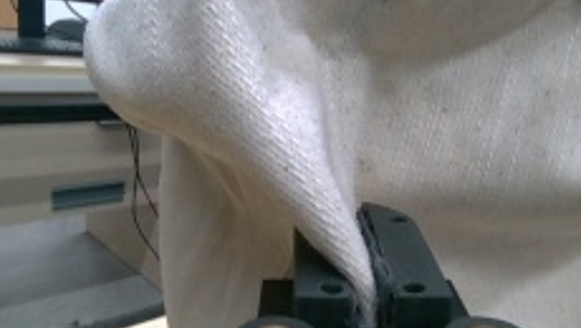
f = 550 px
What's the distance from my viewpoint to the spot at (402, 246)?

Somewhere near 9.3 centimetres.

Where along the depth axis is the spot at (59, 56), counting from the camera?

161.4 centimetres or so.

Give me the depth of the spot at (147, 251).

Looks like 184.7 centimetres.

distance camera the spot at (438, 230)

14.7 centimetres.

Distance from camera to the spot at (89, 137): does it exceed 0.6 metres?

Yes.

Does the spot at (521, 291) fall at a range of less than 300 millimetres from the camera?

Yes.

